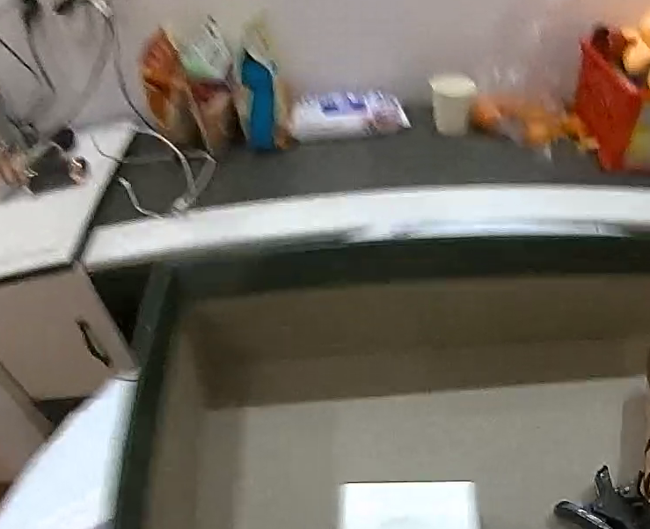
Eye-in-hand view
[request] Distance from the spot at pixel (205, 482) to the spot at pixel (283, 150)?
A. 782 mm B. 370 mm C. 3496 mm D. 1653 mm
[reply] A.
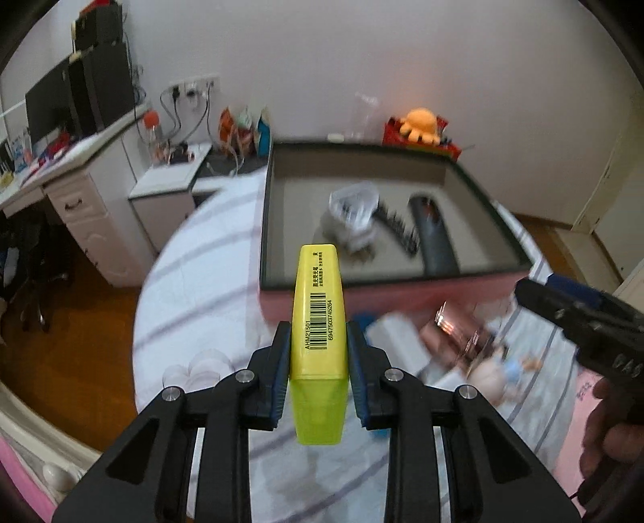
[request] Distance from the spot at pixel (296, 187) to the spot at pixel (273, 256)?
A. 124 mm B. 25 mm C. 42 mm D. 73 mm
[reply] A.
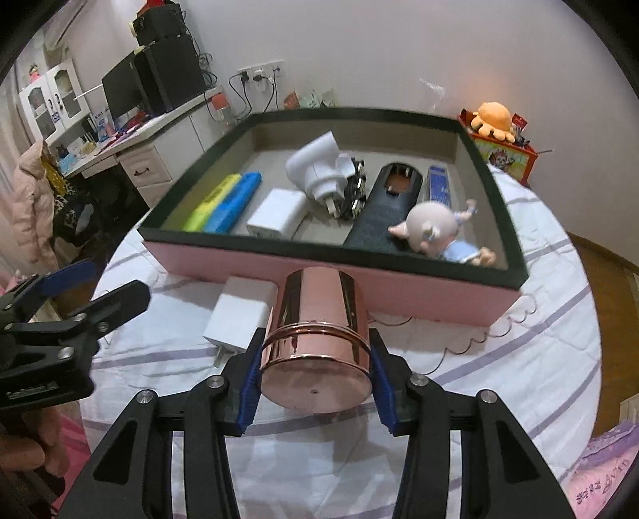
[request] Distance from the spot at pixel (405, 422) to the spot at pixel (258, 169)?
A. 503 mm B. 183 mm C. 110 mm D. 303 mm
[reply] D.
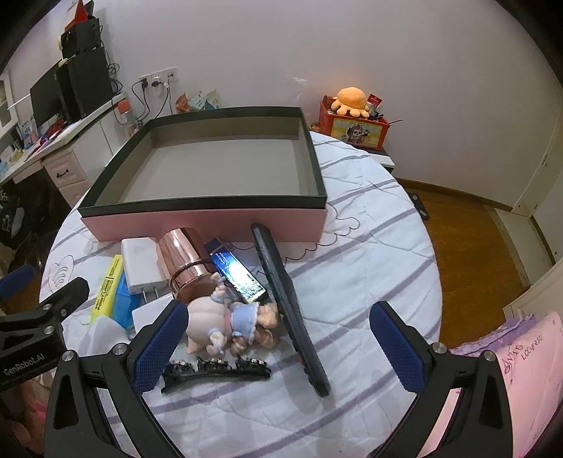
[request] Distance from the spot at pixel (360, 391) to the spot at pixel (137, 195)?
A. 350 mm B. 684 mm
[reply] A.
